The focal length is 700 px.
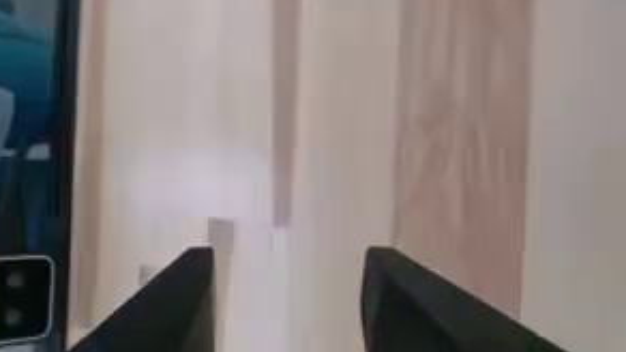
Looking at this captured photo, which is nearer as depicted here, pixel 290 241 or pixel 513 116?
pixel 513 116

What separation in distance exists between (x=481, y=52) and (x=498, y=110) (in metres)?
0.02

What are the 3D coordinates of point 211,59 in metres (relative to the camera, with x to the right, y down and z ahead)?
(-0.046, -0.052, 0.309)

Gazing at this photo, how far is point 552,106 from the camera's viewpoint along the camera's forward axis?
226mm

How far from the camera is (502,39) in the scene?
0.771 feet

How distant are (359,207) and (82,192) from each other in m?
0.17

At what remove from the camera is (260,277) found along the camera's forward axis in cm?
28.9

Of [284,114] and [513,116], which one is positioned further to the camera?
[284,114]

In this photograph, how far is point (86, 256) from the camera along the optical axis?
0.35m

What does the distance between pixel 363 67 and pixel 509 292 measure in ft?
0.31

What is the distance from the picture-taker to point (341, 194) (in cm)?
26.8

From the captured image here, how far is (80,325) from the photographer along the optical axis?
35.5 centimetres

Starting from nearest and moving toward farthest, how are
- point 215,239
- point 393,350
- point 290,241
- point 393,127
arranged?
point 393,350 → point 393,127 → point 290,241 → point 215,239

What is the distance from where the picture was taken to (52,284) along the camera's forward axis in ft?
1.15

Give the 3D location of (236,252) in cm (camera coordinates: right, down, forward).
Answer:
(-3.3, 3.2, 29.6)

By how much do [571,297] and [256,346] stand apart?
0.13 metres

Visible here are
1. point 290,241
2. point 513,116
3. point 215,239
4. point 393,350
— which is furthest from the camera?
point 215,239

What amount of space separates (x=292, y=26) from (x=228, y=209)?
0.08m

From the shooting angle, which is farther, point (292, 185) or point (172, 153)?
point (172, 153)

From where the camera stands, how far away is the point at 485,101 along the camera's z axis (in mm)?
238

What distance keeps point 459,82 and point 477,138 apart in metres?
0.02

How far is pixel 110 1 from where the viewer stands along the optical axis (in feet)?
1.16

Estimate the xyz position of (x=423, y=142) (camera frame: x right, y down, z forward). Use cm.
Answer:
(3.8, -1.2, 25.0)
